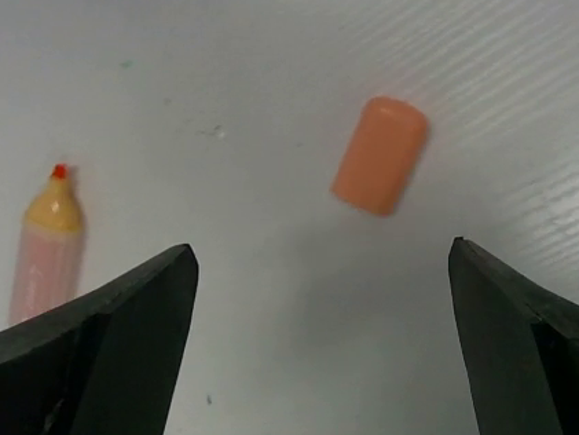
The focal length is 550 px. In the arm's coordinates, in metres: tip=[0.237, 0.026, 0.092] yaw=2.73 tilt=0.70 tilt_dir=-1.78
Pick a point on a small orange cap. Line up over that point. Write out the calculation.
Small orange cap: at (380, 154)
Where the gripper would land: (351, 209)
Gap right in the image ≈ 0.010 m
Gap up in the image ≈ 0.020 m
Image right, in the arm's axes = (cos(yaw), sin(yaw)) = (cos(2.73), sin(2.73)) = (-0.916, 0.400)
Image up, in the arm's axes = (-sin(yaw), cos(yaw)) = (-0.400, -0.916)
Move = gap right · image right + gap up · image up = 0.010 · (-0.916, 0.400) + 0.020 · (-0.400, -0.916) = (-0.017, -0.014) m
Goal = tip + move = (0.237, 0.026) + (-0.017, -0.014) = (0.220, 0.012) m
Distance to move = √((-0.017)² + (-0.014)²) = 0.022 m
Lined up before the move (within 0.02 m)? 0.022 ≥ 0.02, so no
